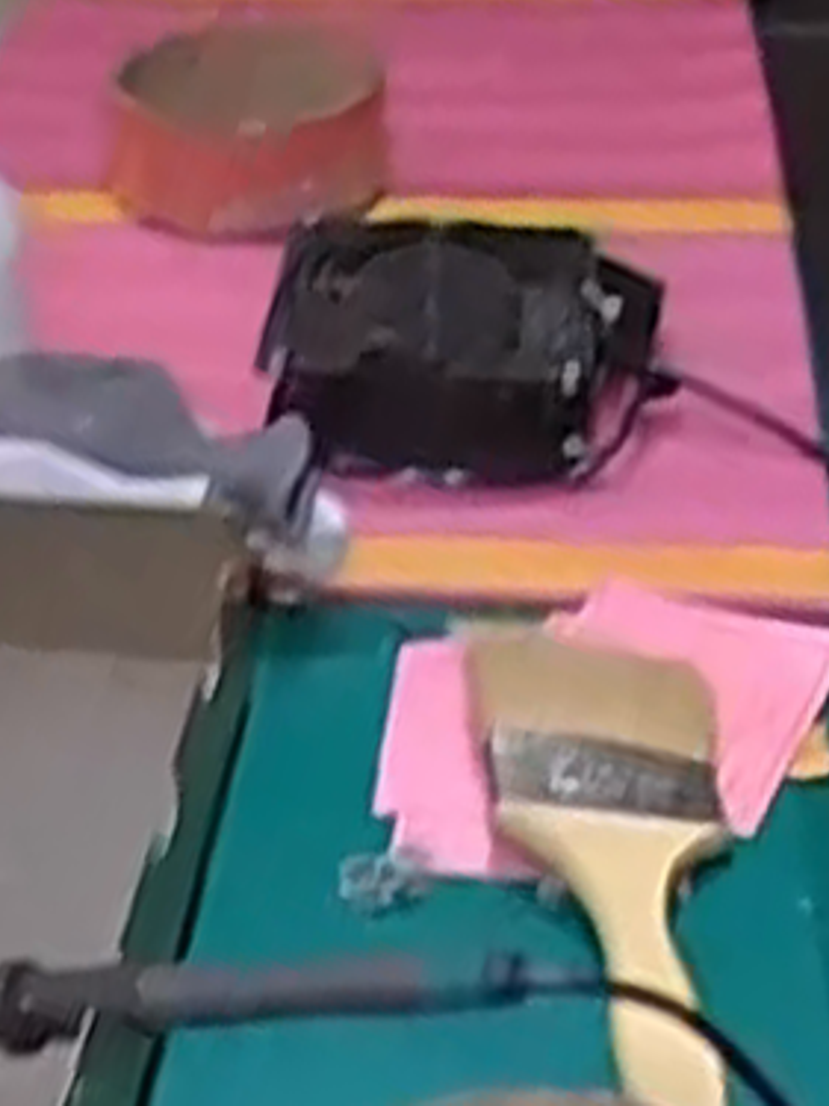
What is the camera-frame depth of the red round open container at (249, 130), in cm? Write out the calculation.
Edge pixels: (112, 128), (387, 130)
True size across the view ≈ 12.1 cm
Apparent size = sqrt((387 - 112)^2 + (130 - 128)^2) = 275 px
Focal length ≈ 2300 px
Distance = focal length * true size / apparent size = 2300 * 12.1 / 275 = 101.2 cm
